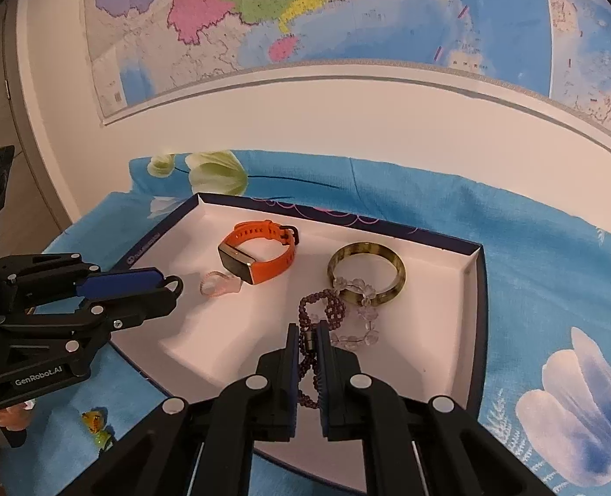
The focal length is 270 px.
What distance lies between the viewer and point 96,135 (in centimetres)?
49.3

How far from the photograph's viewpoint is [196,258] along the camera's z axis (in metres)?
0.246

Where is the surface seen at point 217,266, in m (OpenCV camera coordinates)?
(-0.080, 0.016, 0.234)

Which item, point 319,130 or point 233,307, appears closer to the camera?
point 233,307

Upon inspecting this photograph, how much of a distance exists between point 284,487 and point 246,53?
39.6 cm

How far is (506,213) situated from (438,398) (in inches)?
9.41

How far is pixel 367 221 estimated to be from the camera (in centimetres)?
22.0

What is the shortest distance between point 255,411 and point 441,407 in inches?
2.20

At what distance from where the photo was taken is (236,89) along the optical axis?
0.956ft

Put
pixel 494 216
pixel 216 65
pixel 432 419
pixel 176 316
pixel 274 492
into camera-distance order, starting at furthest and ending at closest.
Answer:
pixel 216 65 → pixel 494 216 → pixel 176 316 → pixel 274 492 → pixel 432 419

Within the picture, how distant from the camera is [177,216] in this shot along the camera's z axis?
0.273 m

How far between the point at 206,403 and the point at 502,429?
16.7 cm

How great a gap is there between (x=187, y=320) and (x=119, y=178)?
0.581m

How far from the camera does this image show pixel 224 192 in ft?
1.221

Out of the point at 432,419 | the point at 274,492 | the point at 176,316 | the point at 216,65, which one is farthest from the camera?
the point at 216,65

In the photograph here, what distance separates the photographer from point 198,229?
285 mm

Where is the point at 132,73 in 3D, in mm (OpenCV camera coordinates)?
(-306, -320, 327)

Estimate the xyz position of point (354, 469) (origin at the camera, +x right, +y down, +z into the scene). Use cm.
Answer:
(2.6, 11.7, 10.4)

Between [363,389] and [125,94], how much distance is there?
58.5cm

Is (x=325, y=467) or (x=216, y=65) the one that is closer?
(x=325, y=467)

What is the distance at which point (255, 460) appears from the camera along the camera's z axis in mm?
112

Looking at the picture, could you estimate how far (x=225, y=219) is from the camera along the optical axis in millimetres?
289

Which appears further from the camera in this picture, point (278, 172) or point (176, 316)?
point (278, 172)
